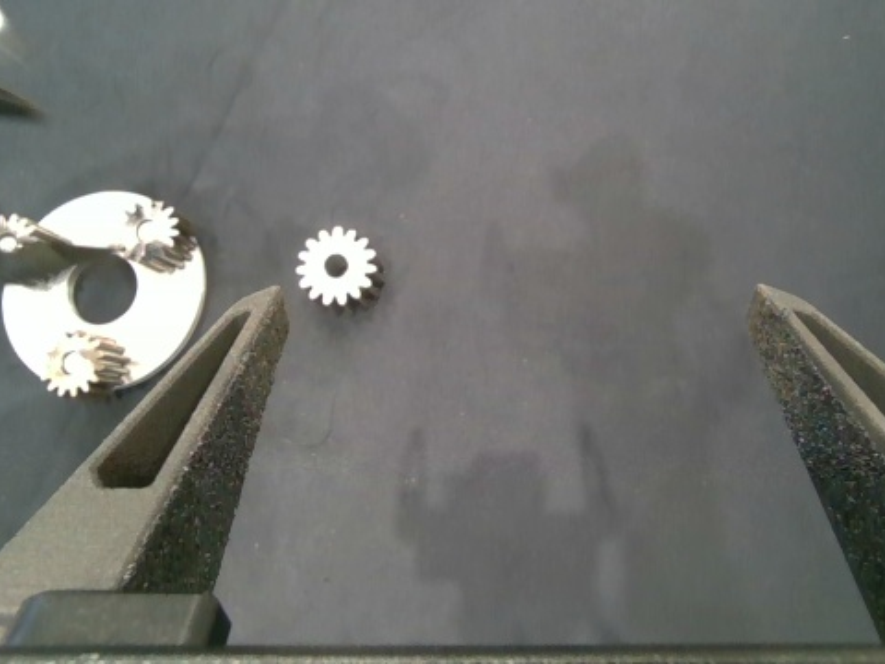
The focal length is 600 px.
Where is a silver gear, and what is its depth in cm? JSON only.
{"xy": [161, 242], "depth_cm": 38.8}
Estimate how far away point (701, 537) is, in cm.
36.1
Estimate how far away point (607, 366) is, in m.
0.381
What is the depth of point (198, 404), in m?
0.094
